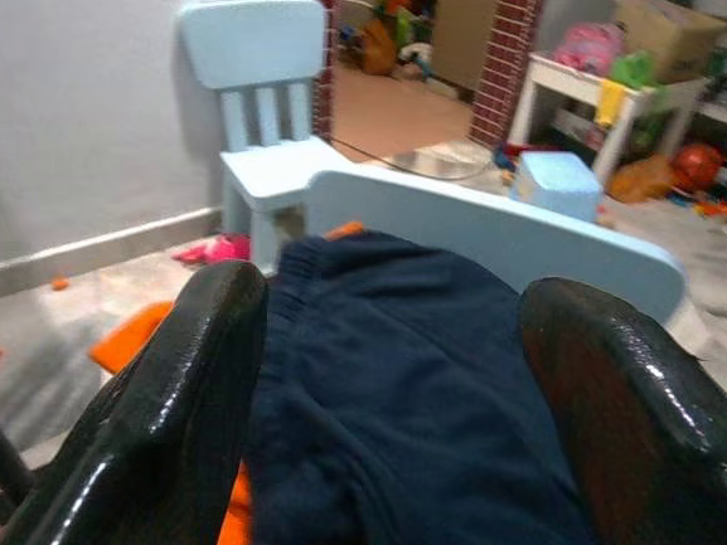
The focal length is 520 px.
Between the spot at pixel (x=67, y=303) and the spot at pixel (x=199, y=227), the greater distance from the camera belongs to the spot at pixel (x=199, y=227).
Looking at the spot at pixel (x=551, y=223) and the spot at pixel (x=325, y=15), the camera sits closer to the spot at pixel (x=551, y=223).
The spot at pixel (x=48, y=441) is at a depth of 942 millimeters.
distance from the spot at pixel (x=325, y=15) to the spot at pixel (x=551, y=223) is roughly 1075 millimeters
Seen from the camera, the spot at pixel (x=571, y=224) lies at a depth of 469 millimeters.
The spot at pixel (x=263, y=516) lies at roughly 254 millimeters from the camera.
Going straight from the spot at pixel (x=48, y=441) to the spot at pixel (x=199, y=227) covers 670 millimeters.
